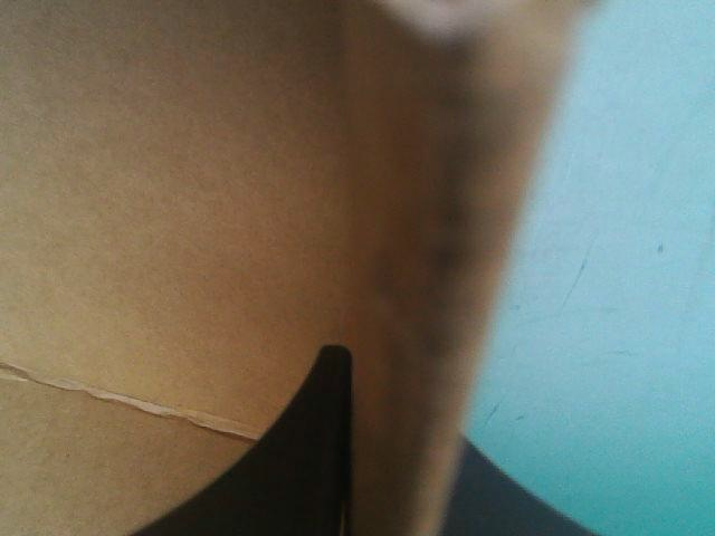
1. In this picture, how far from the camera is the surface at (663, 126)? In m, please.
Approximately 0.273 metres.
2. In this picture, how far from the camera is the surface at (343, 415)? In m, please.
Approximately 0.090 metres.
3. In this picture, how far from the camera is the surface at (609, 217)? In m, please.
Approximately 0.274 metres.
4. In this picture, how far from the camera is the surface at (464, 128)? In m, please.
Approximately 0.276 metres.
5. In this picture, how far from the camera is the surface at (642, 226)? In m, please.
Approximately 0.272 metres.
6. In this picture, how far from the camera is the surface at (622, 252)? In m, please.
Approximately 0.273 metres.
